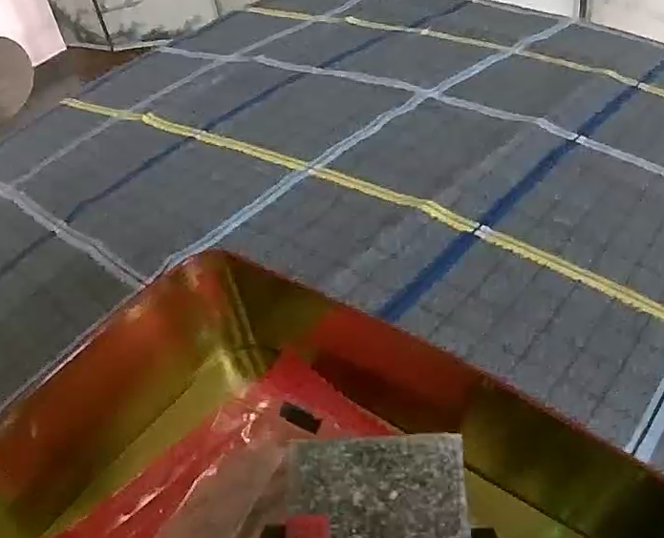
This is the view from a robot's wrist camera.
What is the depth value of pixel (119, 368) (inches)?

roughly 6.9in

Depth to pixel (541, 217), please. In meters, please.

roughly 0.256m

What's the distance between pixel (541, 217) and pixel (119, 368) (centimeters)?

roughly 18.9cm

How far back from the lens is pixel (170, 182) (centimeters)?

roughly 33.0cm

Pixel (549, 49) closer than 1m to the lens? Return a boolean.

true

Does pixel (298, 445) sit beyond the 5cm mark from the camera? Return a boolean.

true

